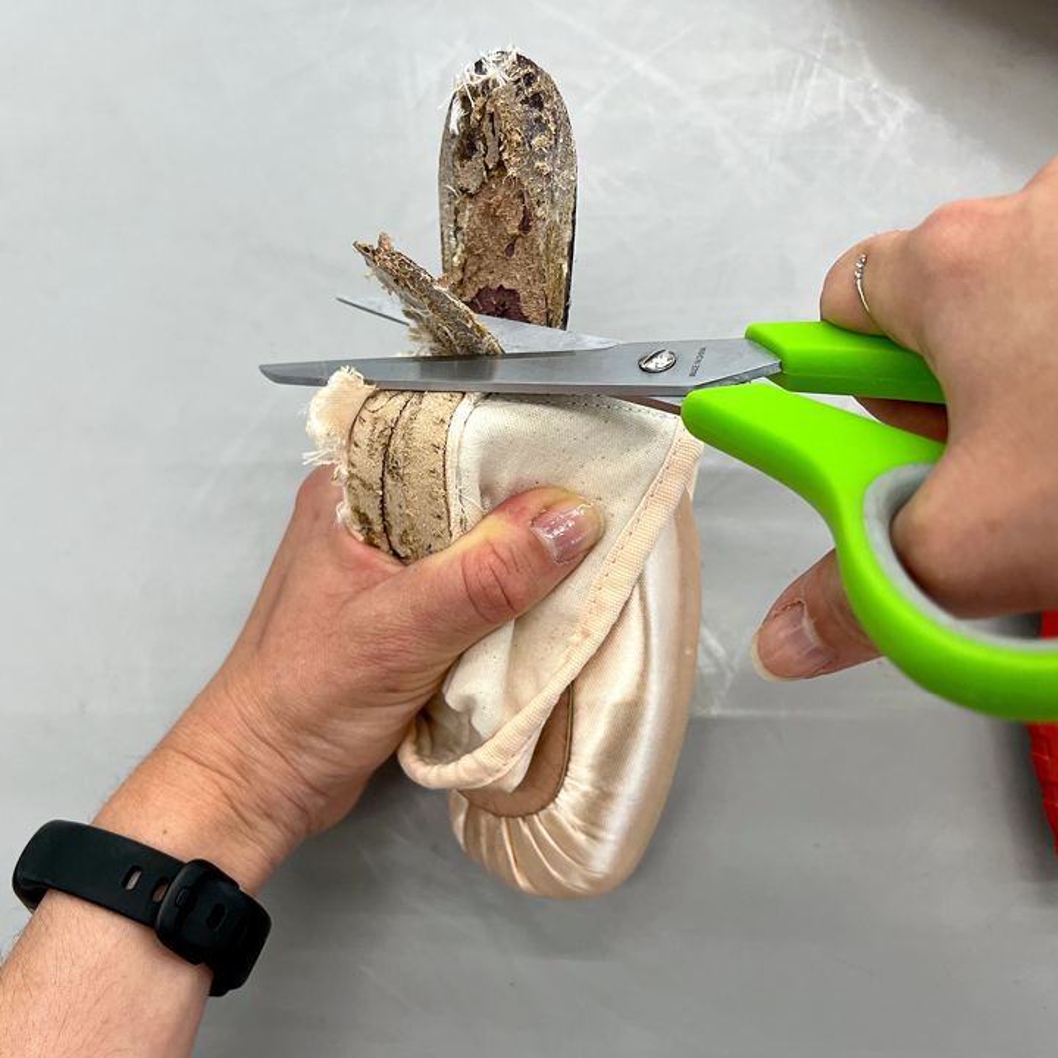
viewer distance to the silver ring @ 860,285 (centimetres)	24.0
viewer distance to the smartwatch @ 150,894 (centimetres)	30.6
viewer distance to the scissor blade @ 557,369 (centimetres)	27.3
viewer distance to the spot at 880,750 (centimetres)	37.2
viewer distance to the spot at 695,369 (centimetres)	25.8
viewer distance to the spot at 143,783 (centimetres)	33.4
